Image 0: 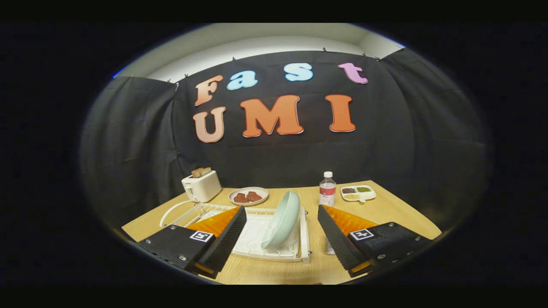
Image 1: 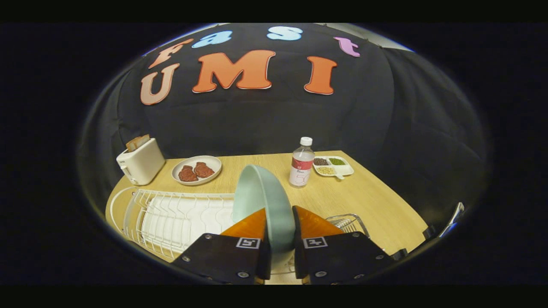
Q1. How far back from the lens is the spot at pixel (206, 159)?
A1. 51.8 centimetres

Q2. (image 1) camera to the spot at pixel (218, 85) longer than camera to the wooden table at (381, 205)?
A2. Yes

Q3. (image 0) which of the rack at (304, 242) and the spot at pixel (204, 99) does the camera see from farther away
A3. The spot at pixel (204, 99)

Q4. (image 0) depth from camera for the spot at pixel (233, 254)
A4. 26.9 centimetres

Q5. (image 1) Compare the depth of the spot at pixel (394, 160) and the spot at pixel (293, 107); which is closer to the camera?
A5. The spot at pixel (293, 107)

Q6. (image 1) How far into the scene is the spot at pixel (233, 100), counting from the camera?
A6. 50.2 centimetres

